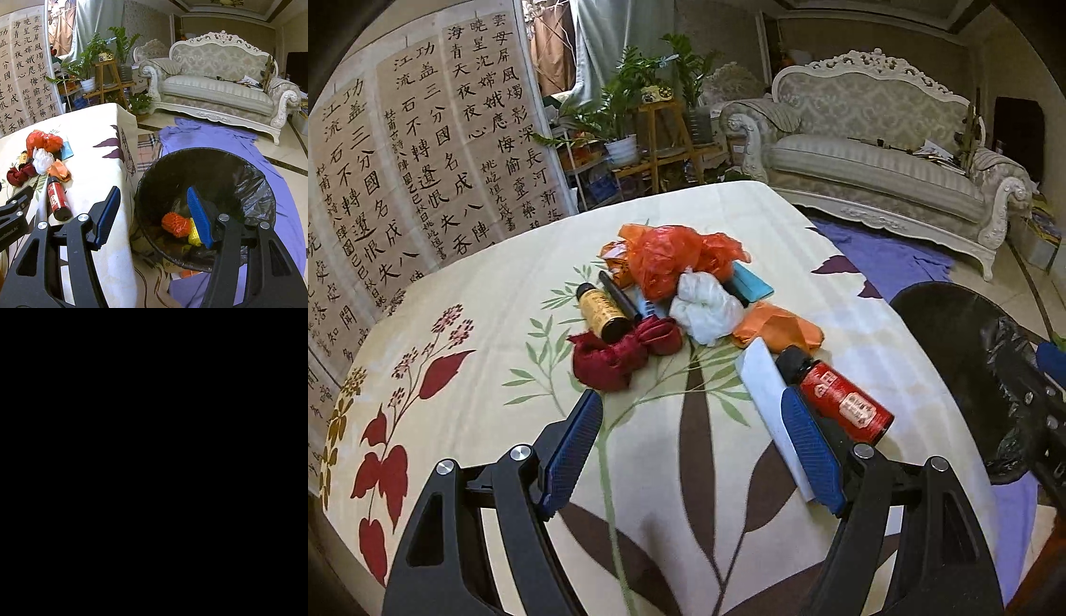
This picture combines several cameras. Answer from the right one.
Is the breadth of the white wad at pixel (x=708, y=309) smaller than 23 mm? True or false?

false

Which one's further back, the yellow bottle at pixel (x=601, y=313) or the red bottle at pixel (x=842, y=398)?

The yellow bottle, by depth.

